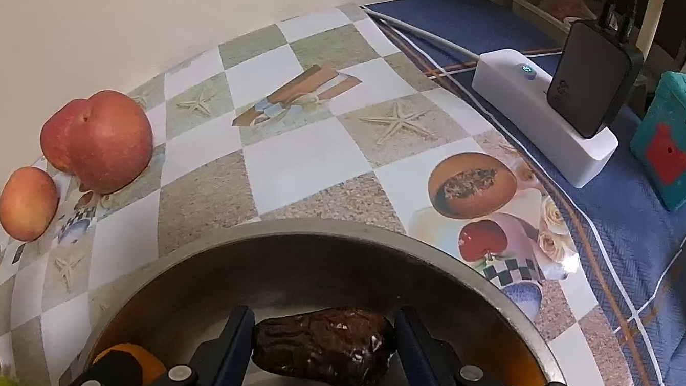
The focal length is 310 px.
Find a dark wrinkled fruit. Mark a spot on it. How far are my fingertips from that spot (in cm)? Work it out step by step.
Where the fingertips would meet: at (324, 319), depth ≈ 12.9 cm
Dark wrinkled fruit: at (323, 354), depth ≈ 10.5 cm
Forward = object depth - fingertip depth = 10.5 - 12.9 = -2.4 cm
Right of the fingertips ≈ 0.0 cm
Down from the fingertips ≈ 0.6 cm
Distance = √(forward² + right² + down²) = √((-2.4)² + 0.0² + 0.6²) = 2.5 cm
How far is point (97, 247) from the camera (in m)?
0.184
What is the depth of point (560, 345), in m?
0.113
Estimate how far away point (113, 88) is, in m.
0.279
